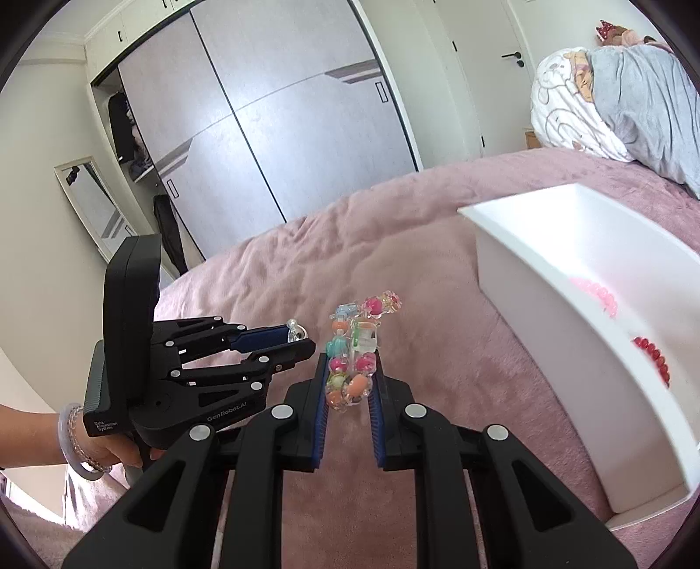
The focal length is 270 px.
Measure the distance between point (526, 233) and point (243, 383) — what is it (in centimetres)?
30.8

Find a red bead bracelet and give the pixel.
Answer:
(652, 355)

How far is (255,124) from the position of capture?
129.0 cm

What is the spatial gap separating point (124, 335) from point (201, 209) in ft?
5.773

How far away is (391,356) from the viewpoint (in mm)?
244

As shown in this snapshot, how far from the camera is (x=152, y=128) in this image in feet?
3.749

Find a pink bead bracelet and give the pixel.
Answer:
[596, 293]

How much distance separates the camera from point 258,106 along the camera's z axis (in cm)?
122.9

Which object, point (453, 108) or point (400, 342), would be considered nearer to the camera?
point (400, 342)

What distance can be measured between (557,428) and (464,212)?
0.203 metres

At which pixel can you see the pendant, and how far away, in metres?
[295, 333], 0.215 metres

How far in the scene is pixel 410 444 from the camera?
0.219ft

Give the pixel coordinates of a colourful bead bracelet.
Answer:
[355, 355]

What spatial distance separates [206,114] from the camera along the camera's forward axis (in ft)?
3.912

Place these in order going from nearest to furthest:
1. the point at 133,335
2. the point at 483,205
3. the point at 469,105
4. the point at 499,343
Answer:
the point at 133,335, the point at 499,343, the point at 483,205, the point at 469,105

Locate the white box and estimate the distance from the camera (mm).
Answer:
(547, 279), 129 mm

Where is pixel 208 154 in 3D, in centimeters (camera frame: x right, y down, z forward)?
(-87.6, -84.2, 133.7)

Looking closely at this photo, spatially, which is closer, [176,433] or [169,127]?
[176,433]

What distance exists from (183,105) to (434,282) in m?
1.797

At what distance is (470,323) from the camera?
0.239m

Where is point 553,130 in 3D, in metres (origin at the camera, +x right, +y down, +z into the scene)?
(0.610, -0.482, 0.519)

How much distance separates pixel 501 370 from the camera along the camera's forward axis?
7.48 inches
